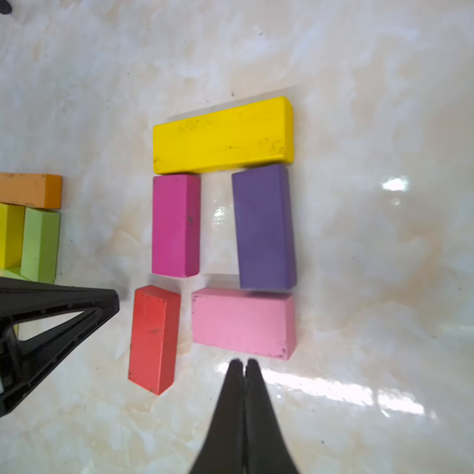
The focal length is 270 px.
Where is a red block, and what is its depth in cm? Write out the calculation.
Pixel: (158, 303)
Edge pixels: (131, 338), (177, 342)
Size in the image = sqrt((177 - 131)**2 + (342 - 338)**2) = 46 px
True size ~ 3.3 cm
Distance from the camera = focal length * true size / size in the image = 270 * 3.3 / 46 = 19.4 cm
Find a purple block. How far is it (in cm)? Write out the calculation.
Pixel: (260, 185)
Edge pixels: (236, 230), (291, 225)
Size in the image = sqrt((291 - 236)**2 + (230 - 225)**2) = 55 px
True size ~ 3.0 cm
Distance from the camera = focal length * true size / size in the image = 270 * 3.0 / 55 = 14.7 cm
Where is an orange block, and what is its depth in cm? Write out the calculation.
Pixel: (34, 190)
Edge pixels: (28, 205), (30, 173)
Size in the image = sqrt((30 - 28)**2 + (205 - 173)**2) = 32 px
True size ~ 2.8 cm
Distance from the camera = focal length * true size / size in the image = 270 * 2.8 / 32 = 23.6 cm
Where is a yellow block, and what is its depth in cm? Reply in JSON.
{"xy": [245, 135], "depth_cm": 14.7}
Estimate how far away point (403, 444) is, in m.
0.127
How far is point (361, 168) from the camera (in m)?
0.136
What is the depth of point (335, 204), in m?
0.141
